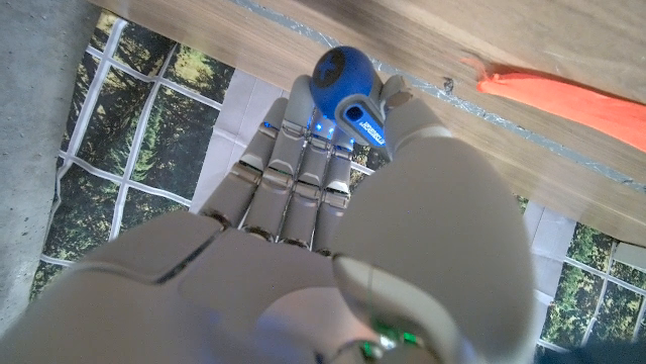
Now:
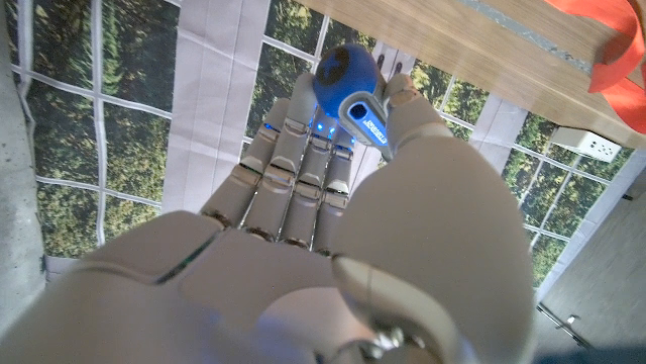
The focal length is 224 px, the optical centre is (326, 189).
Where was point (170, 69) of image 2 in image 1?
[199, 161]
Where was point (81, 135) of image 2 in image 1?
[98, 217]
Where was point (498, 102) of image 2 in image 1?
[540, 210]
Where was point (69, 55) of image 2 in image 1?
[111, 145]
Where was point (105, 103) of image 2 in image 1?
[130, 188]
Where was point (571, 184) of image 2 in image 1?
out of view
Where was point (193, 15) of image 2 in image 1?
[230, 117]
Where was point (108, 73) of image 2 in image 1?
[141, 162]
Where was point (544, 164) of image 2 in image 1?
[609, 284]
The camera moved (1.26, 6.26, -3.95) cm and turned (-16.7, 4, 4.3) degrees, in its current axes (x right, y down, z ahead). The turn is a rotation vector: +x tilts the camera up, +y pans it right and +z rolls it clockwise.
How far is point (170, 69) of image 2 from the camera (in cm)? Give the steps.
Same point in image 1: (199, 161)
Lens distortion: small, but non-square pixels can throw off triangulation
Estimated depth ≈ 45.5 cm
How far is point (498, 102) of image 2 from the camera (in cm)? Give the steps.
Same point in image 1: (540, 210)
Lens distortion: small, but non-square pixels can throw off triangulation
Estimated depth ≈ 59.7 cm
